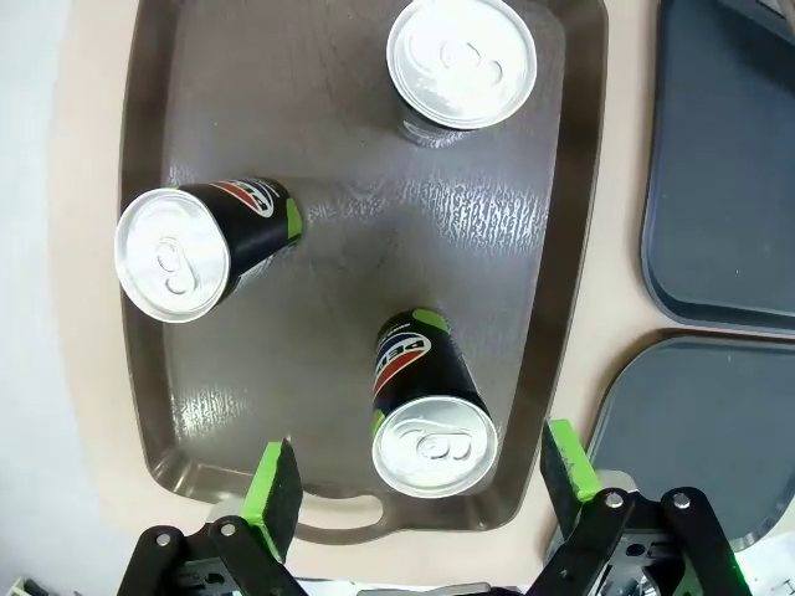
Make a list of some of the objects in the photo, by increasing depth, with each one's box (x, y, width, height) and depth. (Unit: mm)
black soda can: [114, 178, 188, 145]; 153 mm
black soda can: [373, 308, 124, 190]; 172 mm
dark gray tray: [120, 0, 486, 544]; 268 mm
dark gray tray: [641, 0, 154, 333]; 272 mm
dark gray tray: [589, 336, 206, 214]; 315 mm

